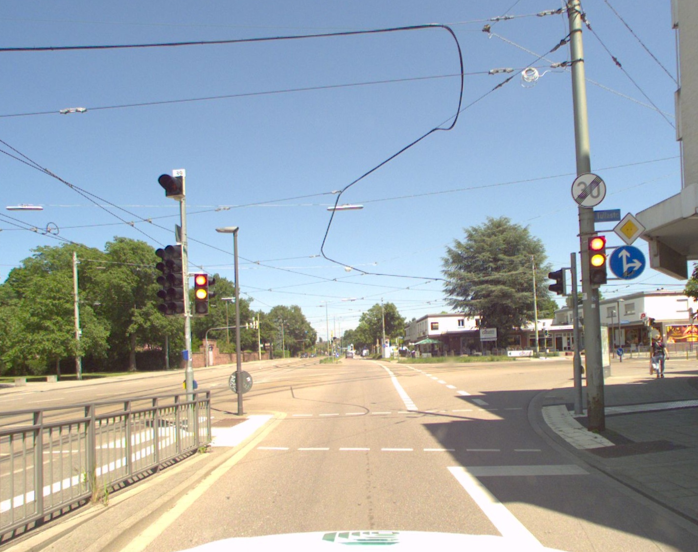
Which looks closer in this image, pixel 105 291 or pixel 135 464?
pixel 135 464

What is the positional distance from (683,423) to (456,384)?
12089 millimetres

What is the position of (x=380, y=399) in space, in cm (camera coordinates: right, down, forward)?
(99, 384, 1460)

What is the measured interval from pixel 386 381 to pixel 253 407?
1087cm

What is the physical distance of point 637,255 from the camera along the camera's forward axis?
8.17 m

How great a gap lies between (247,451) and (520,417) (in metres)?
6.06

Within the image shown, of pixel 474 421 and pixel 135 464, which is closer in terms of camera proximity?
pixel 135 464

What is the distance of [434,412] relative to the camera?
11.2 metres

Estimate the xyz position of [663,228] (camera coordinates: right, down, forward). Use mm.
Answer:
(5523, -803, 8474)

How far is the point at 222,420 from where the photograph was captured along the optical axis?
10.7 metres

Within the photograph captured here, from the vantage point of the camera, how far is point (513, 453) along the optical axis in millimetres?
6744

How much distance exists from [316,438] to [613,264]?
19.6ft

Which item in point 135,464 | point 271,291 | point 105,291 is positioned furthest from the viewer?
point 105,291

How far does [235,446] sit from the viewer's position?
7.61m

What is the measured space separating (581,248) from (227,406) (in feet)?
34.0

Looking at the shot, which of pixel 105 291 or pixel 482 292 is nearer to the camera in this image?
pixel 105 291

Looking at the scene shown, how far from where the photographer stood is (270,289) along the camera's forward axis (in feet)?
93.0

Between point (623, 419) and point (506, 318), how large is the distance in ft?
180

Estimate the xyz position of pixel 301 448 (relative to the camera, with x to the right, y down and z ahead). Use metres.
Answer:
(-0.77, 2.76, 7.41)

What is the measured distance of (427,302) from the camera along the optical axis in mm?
39318

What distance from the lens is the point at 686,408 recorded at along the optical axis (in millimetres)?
9240

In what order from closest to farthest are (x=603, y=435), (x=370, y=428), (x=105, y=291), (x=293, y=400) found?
1. (x=603, y=435)
2. (x=370, y=428)
3. (x=293, y=400)
4. (x=105, y=291)

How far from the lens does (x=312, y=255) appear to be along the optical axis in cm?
2058
